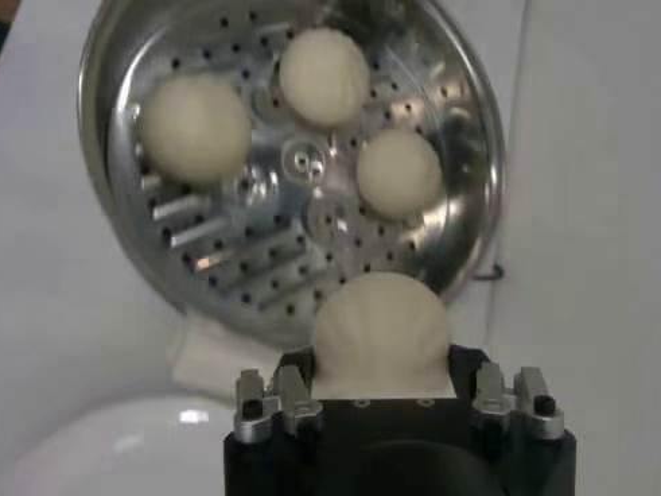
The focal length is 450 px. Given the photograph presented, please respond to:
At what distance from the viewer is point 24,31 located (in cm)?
46.3

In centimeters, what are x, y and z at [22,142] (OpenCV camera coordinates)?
(-29.4, -10.1, 44.6)

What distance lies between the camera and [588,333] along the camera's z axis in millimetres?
442

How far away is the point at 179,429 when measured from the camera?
0.431 m

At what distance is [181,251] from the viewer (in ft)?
1.078

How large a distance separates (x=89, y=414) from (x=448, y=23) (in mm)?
452

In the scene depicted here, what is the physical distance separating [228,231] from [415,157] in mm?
156

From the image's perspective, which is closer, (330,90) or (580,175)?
(330,90)

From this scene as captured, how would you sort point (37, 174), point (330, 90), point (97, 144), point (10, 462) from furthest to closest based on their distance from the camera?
point (37, 174) > point (10, 462) > point (330, 90) > point (97, 144)

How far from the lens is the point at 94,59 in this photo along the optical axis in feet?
0.869

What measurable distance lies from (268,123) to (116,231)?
0.517ft

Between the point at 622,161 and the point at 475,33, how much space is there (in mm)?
303

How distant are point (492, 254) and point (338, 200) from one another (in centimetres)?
31.0

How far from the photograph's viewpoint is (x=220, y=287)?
0.335 meters

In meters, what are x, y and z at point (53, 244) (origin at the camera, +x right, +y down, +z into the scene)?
(-0.263, -0.003, 0.439)

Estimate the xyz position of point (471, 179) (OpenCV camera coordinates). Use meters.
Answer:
(0.117, -0.056, 0.361)

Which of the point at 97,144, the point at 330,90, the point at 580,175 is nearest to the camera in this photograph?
the point at 97,144

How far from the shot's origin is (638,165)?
1.451 feet

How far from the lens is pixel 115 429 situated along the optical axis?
1.350ft

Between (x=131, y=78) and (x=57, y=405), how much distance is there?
300 mm

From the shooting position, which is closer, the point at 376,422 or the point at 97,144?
the point at 376,422

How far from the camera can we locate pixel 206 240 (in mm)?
336

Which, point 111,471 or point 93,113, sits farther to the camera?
point 111,471
